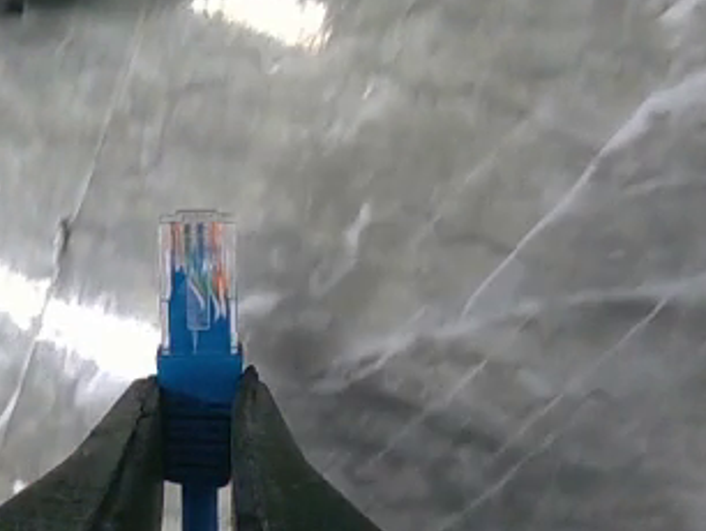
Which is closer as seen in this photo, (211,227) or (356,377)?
(211,227)

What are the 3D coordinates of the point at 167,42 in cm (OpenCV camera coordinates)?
(-3.5, -4.2, 16.8)

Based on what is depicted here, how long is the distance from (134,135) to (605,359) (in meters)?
0.097

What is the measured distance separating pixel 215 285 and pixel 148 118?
50mm

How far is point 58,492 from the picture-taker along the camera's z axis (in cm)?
9.2

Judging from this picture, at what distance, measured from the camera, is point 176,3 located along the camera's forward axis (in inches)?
6.58

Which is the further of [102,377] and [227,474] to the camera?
[102,377]

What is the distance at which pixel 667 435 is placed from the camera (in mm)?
174

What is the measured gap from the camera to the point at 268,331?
0.175 meters

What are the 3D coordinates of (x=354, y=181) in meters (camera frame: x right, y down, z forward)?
(0.000, -0.016, 0.170)

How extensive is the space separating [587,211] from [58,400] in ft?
0.356

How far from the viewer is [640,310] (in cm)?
17.2

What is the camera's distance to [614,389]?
0.174 metres

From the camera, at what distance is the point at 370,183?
0.170 m

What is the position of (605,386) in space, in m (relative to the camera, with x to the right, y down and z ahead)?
(0.046, 0.022, 0.174)

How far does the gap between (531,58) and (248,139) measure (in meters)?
0.053

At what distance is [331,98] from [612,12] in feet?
0.165

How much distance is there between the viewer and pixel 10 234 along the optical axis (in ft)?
0.574

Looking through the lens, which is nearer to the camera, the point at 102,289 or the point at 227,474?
the point at 227,474

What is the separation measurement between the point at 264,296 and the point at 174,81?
0.145ft

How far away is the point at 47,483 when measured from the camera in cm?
9.3
